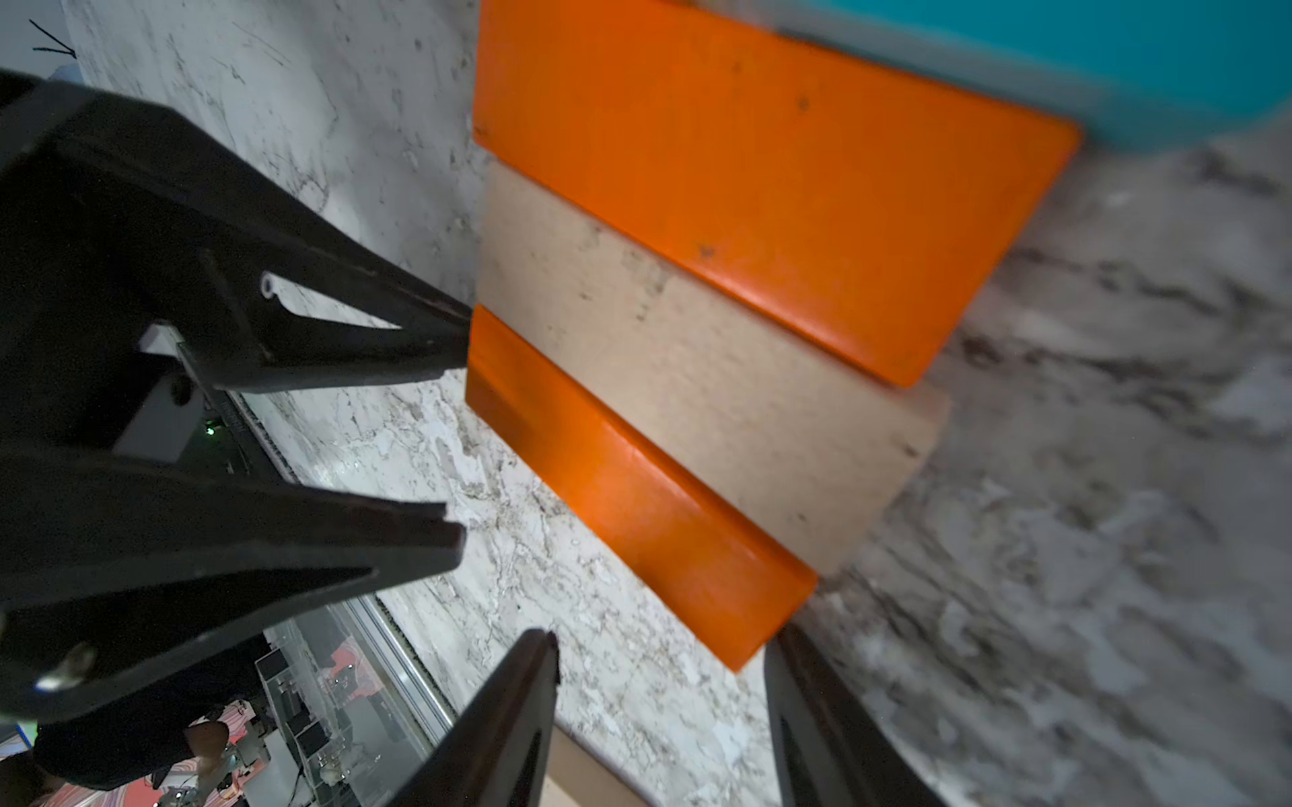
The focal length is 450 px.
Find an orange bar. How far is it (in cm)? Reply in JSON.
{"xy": [733, 584], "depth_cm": 7.7}
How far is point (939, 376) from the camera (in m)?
0.065
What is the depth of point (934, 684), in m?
0.079
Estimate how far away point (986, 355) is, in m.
0.061
